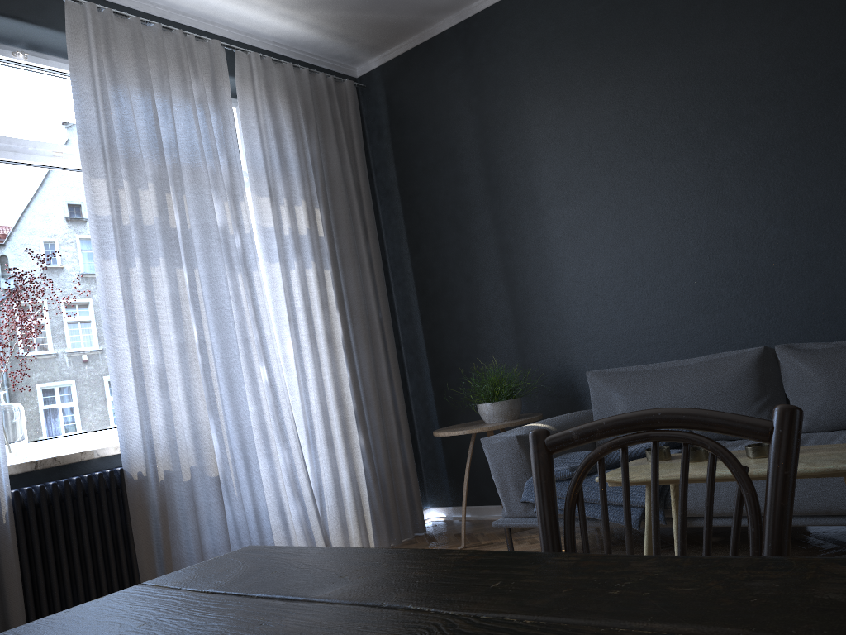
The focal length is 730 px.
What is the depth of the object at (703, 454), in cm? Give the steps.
Endpoints: (645, 453), (769, 451)
Real span ~ 34.8 cm
Apparent span = sqrt((769 - 645)**2 + (453 - 451)**2) = 124 px
Distance from the camera = focal length * real span / apparent span = 730 * 34.8 / 124 = 204.9 cm
